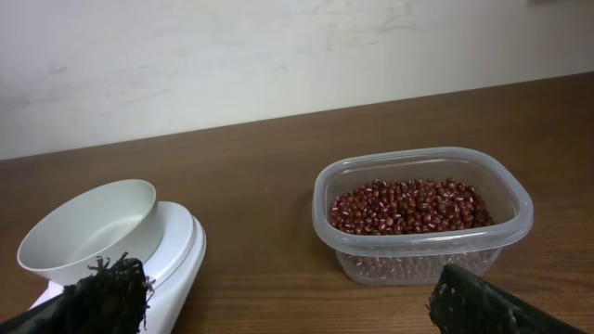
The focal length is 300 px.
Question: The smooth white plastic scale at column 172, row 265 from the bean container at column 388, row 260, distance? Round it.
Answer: 19 cm

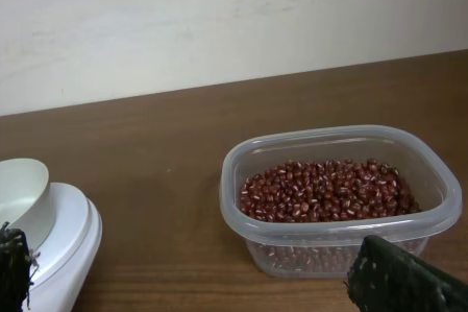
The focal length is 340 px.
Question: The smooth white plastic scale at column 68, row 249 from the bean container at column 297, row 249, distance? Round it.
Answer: 19 cm

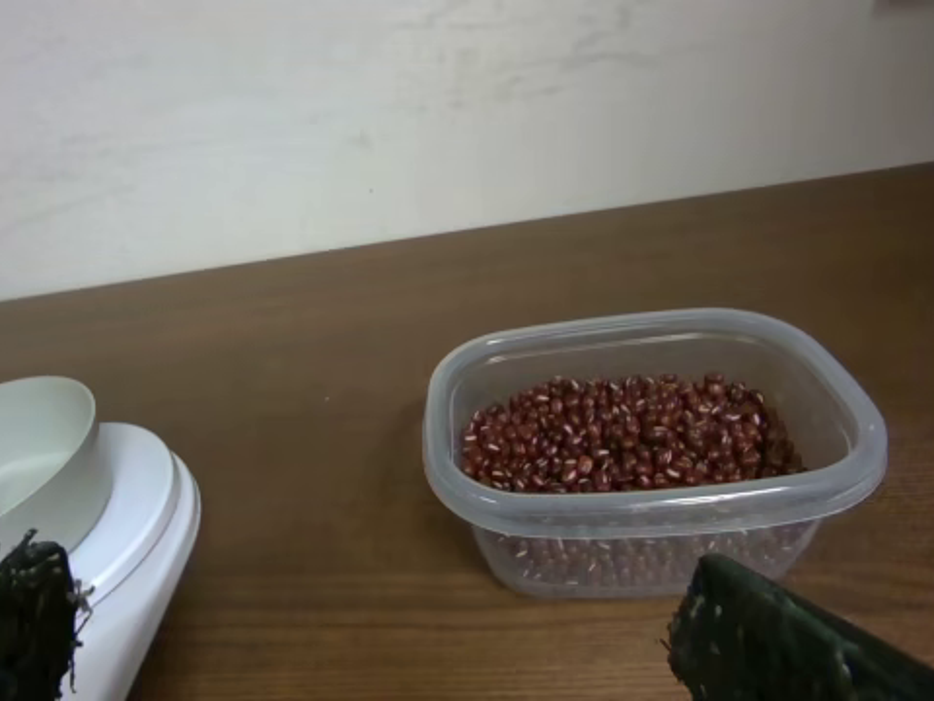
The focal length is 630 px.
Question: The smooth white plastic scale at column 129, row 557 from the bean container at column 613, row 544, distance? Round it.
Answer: 20 cm

